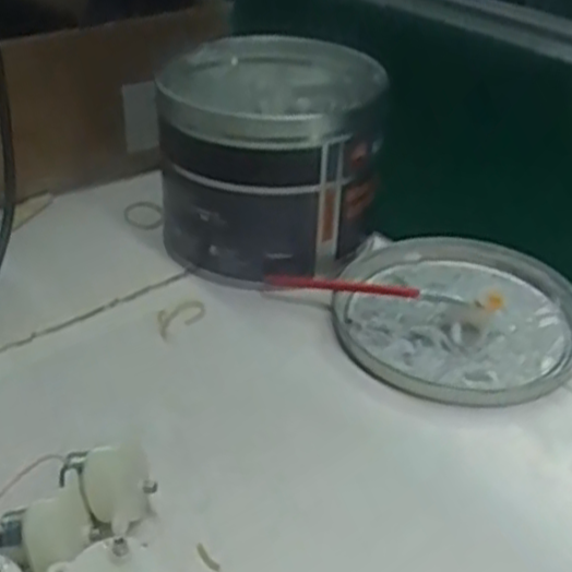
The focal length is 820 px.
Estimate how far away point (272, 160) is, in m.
0.444
